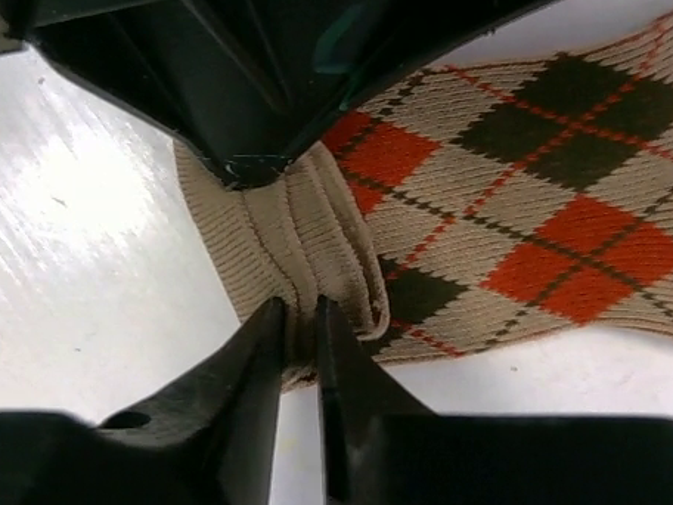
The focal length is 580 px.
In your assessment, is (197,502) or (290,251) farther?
(290,251)

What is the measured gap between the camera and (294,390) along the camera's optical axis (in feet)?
0.530

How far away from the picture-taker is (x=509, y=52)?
0.154 meters

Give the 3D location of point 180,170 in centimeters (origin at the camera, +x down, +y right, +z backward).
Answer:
(-2.1, -3.9, -14.5)

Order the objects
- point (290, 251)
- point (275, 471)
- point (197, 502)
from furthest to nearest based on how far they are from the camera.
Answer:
point (275, 471)
point (290, 251)
point (197, 502)

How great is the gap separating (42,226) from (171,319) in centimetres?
4.3

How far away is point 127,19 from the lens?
0.087 meters

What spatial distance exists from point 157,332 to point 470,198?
9.2 centimetres

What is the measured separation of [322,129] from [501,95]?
2.18 inches

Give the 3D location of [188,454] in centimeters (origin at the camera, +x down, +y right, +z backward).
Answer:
(2.2, -1.6, -6.3)

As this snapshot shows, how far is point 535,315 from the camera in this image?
15.6 centimetres

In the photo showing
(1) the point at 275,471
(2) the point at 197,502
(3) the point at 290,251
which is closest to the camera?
(2) the point at 197,502

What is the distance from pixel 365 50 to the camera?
3.86 inches

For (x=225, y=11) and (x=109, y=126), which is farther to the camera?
(x=109, y=126)

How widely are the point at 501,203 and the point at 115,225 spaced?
10.3 cm

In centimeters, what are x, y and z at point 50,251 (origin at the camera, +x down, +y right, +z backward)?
(0.0, -7.7, -15.5)

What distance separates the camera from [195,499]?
0.068m

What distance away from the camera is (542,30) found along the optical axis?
6.04 inches

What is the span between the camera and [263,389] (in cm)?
12.3

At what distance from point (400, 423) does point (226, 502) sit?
56 mm

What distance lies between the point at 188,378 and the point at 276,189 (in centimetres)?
6.2

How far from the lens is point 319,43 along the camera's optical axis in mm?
96

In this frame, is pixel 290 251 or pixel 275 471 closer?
pixel 290 251
